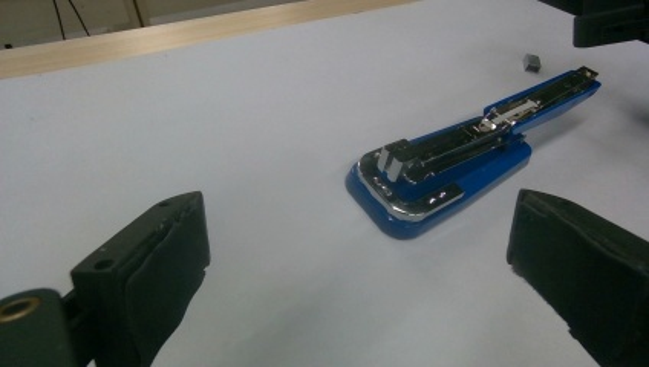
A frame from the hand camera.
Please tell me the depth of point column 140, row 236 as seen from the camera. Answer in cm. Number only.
6.9
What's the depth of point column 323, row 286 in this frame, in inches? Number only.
6.4
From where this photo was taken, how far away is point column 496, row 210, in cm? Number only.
20.7
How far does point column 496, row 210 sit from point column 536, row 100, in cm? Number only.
9.3
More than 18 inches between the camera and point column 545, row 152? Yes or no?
No.
